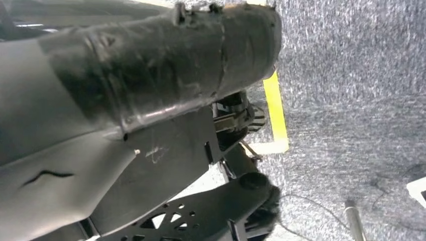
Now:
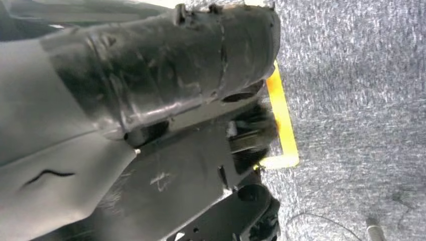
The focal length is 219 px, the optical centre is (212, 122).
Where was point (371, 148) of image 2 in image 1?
[356, 139]
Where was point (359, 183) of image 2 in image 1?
[343, 169]
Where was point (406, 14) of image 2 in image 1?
[403, 11]
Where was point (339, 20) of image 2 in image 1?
[338, 13]
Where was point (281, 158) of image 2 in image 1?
[272, 144]
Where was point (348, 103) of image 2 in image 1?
[339, 96]
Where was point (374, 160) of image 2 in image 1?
[358, 150]
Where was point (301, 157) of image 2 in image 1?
[290, 145]
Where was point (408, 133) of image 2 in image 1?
[391, 127]
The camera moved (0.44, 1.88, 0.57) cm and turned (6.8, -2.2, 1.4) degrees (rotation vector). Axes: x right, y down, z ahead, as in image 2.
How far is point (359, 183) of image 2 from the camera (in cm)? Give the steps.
Same point in image 1: (343, 169)
Lens distortion: small
Corrected for the turn = (343, 169) rotated by (-6.8, 2.2, -1.4) degrees = (361, 195)
Disparity in y = 195 − 183 = 12 px
Pixels from centre = 195 − 122 = 73 px
Depth = (focal length × move down − pixels from centre × move ahead) ÷ disparity = (219 × 1.88 − 73 × 0.57) ÷ 12 = (411.72 − 41.61) ÷ 12 = 370.11 ÷ 12 = 30.8 cm
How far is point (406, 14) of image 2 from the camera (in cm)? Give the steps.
Same point in image 1: (403, 11)
Lens distortion: small
Corrected for the turn = (403, 11) rotated by (-6.8, 2.2, -1.4) degrees = (405, 34)
Disparity in y = 34 − 14 = 20 px
Pixels from centre = 34 − 122 = -88 px
Depth = (focal length × move down − pixels from centre × move ahead) ÷ disparity = (219 × 1.88 − (-88) × 0.57) ÷ 20 = (411.72 − (-50.16)) ÷ 20 = 461.88 ÷ 20 = 23.1 cm
